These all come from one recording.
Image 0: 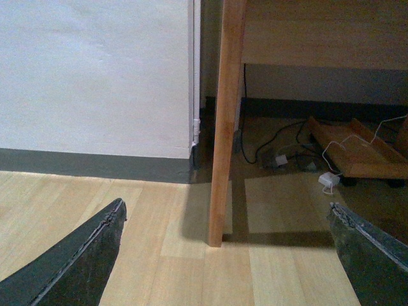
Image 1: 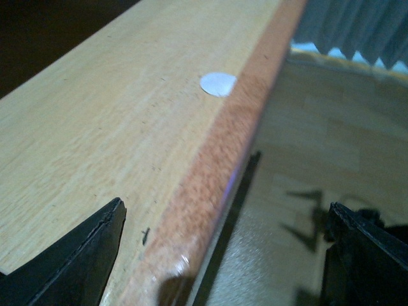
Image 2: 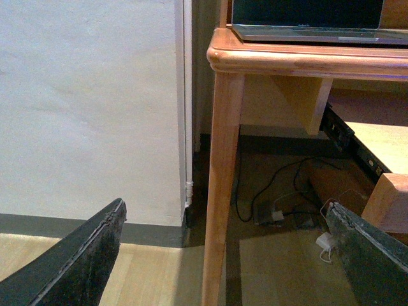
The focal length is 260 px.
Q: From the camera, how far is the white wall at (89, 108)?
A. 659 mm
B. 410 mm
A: A
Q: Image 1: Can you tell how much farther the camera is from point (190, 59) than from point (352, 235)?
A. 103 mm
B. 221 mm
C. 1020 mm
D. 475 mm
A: A
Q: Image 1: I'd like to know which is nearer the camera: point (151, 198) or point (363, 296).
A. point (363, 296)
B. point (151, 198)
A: A
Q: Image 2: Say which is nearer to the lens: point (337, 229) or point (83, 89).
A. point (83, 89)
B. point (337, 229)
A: B
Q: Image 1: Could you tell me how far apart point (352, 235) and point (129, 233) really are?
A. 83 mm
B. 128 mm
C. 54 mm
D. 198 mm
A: A
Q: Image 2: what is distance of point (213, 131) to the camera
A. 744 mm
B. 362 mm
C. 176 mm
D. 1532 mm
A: B
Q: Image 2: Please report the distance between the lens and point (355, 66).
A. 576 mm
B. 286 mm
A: B
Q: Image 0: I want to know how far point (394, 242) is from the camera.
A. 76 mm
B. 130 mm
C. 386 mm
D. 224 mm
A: A
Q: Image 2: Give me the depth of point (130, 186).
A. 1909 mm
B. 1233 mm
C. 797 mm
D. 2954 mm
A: C
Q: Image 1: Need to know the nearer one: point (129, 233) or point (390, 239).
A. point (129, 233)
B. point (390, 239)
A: B
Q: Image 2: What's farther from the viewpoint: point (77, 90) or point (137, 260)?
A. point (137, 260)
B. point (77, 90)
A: A
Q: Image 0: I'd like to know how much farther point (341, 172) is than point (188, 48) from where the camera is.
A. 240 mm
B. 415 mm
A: A
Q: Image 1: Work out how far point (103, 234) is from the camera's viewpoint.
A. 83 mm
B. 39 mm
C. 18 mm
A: A
